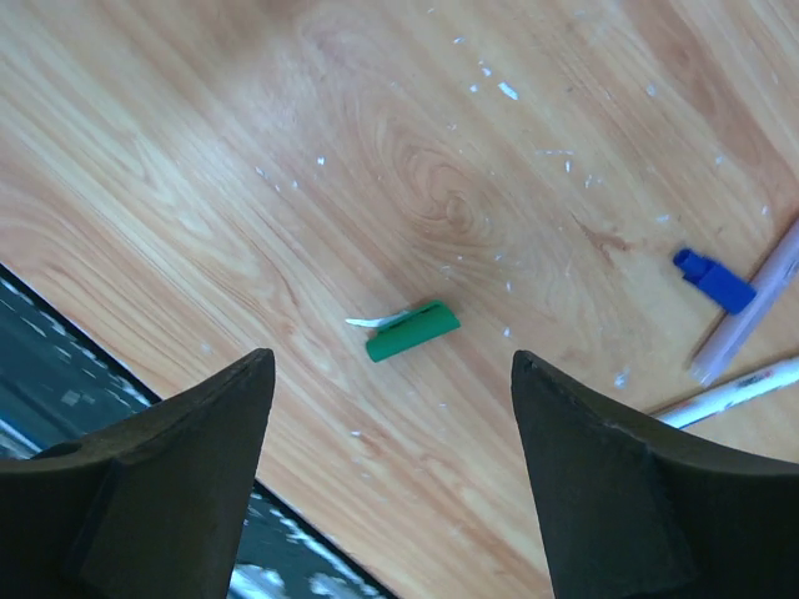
Question: The arm sets a ruler down so it separates the blue cap at (x=714, y=280) from the green cap at (x=412, y=332). Which side of the ruler is the blue cap at (x=714, y=280) on in the image, right or left?
[1] left
[2] right
Answer: 2

Question: Cutting a strip off one side of this photo to lose the green cap at (x=412, y=332) but keep the blue cap at (x=714, y=280), which side should I cut, right or left?
[1] left
[2] right
Answer: 1

